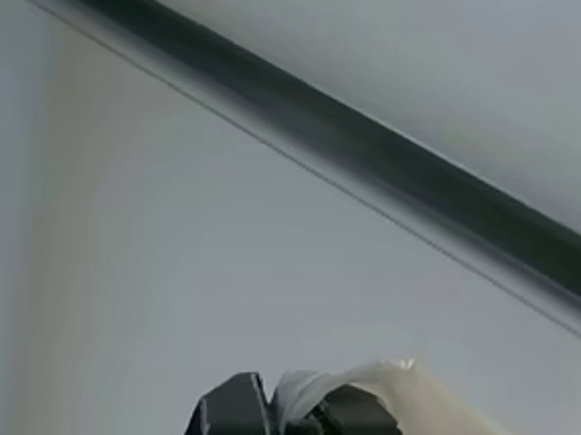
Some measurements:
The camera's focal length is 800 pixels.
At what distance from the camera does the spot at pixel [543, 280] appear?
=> It's 26.7 in away.
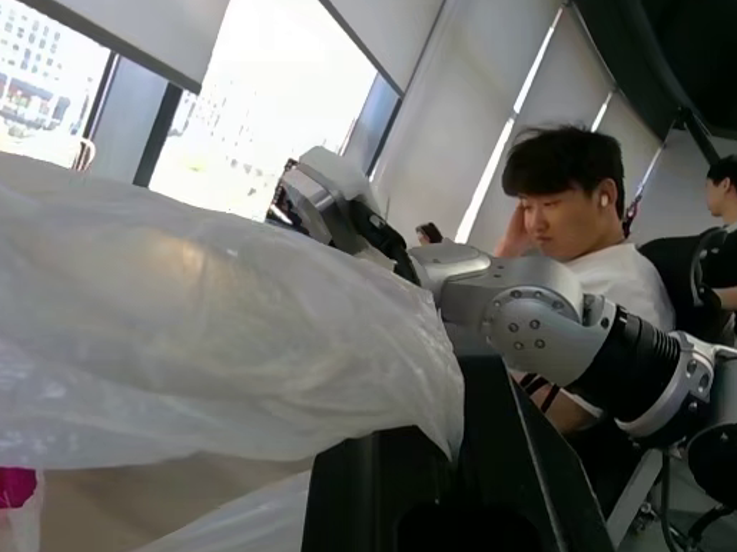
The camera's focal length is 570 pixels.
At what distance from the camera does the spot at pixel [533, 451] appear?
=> It's 2.4 in away.
